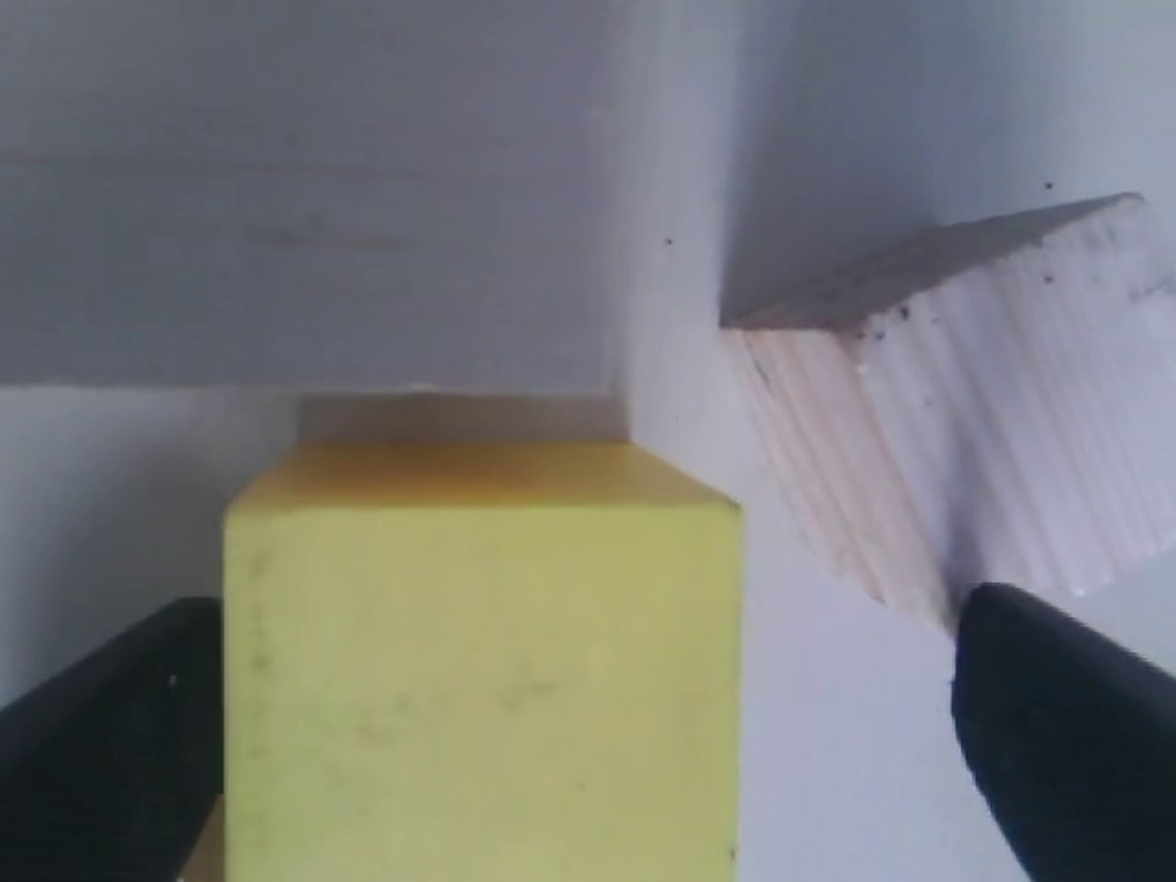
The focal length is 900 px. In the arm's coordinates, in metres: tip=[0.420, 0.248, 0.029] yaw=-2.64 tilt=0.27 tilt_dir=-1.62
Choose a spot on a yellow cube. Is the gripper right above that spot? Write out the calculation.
Yellow cube: pixel (480, 673)
Where the gripper would land: (597, 659)
Error right in the image ~ -0.016 m
Error up in the image ~ 0.004 m
Image right, in the arm's axes = (cos(yaw), sin(yaw)) = (cos(-2.64), sin(-2.64)) = (-0.877, -0.481)
Image up, in the arm's axes = (-sin(yaw), cos(yaw)) = (0.481, -0.877)
Move = error right * image right + error up * image up = -0.016 * (-0.877, -0.481) + 0.004 * (0.481, -0.877) = (0.016, 0.004) m
Goal = tip + move = (0.420, 0.248) + (0.016, 0.004) = (0.436, 0.252) m
Distance to move = sqrt(0.016**2 + 0.004**2) = 0.016 m
Lined up (within 0.02 m)? 0.016 < 0.02, so yes
